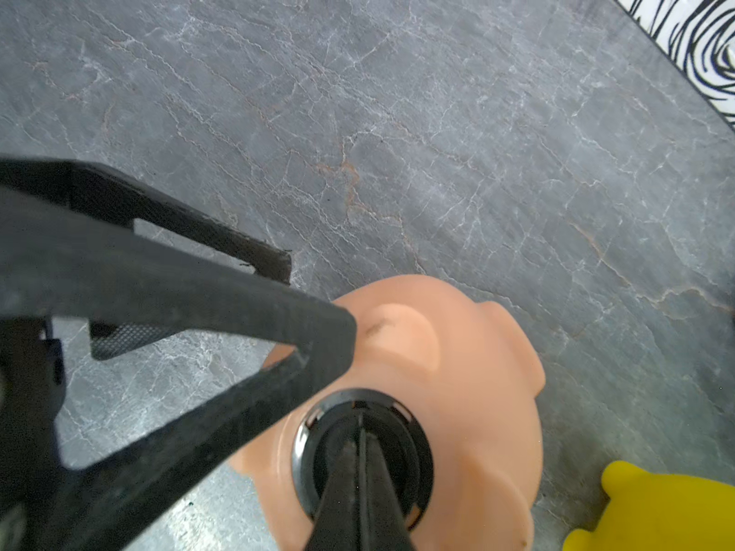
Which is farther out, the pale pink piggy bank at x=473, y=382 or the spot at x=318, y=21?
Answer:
It's the spot at x=318, y=21.
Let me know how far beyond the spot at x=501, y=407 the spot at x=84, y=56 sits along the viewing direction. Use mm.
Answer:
Around 105 mm deeper.
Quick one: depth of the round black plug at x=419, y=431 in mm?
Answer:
It's roughly 93 mm from the lens.
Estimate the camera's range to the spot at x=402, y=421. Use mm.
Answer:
94 mm.
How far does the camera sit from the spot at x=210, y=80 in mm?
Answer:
212 mm.
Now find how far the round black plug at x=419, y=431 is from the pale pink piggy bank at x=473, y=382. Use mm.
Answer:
Roughly 22 mm.
